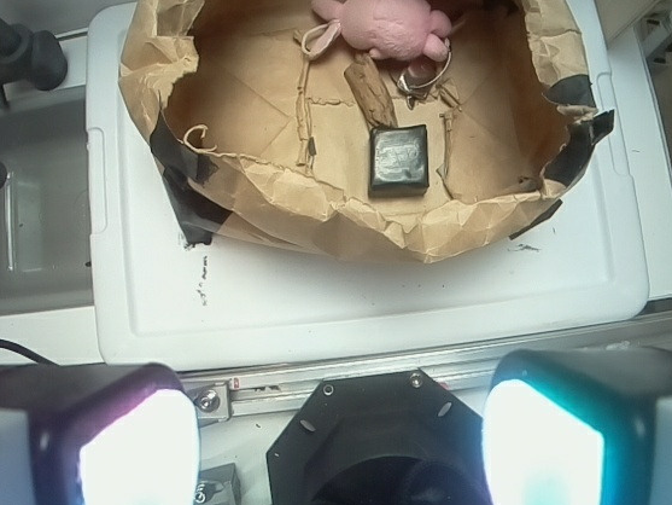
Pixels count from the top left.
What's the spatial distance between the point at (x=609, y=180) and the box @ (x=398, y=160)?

17 centimetres

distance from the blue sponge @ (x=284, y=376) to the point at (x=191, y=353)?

This photo doesn't show any blue sponge.

